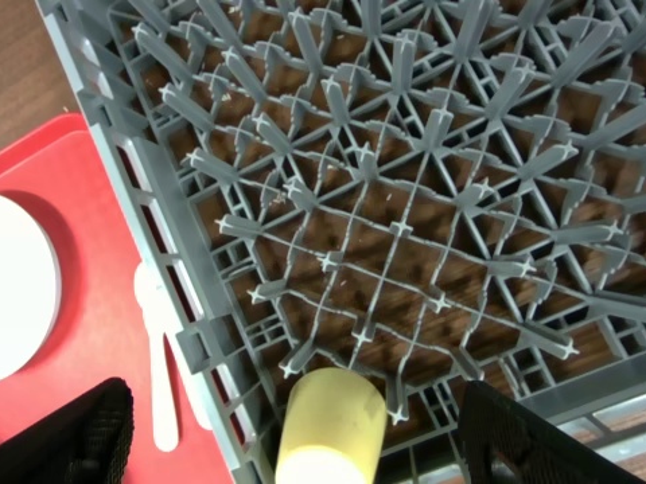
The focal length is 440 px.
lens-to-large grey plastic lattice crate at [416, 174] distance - 35.4 cm
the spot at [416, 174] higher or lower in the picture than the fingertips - Higher
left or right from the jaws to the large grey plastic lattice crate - Right
